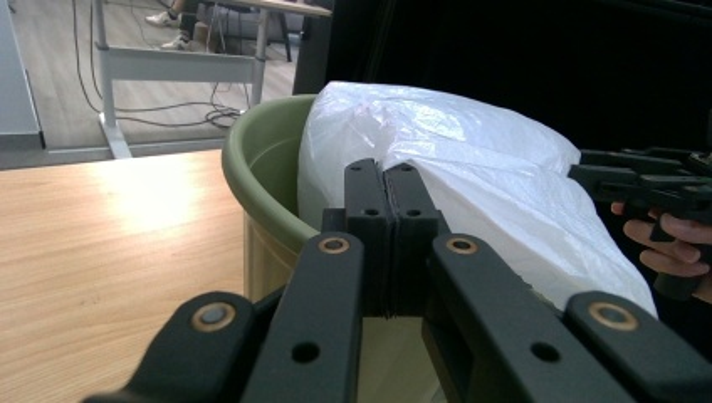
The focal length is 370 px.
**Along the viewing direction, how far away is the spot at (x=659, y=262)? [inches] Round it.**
about 11 inches

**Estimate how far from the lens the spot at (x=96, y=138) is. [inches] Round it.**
about 65 inches

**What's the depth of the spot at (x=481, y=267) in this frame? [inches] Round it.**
about 3 inches

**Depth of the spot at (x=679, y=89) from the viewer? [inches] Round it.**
about 35 inches

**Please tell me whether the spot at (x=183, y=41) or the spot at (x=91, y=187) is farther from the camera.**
the spot at (x=183, y=41)

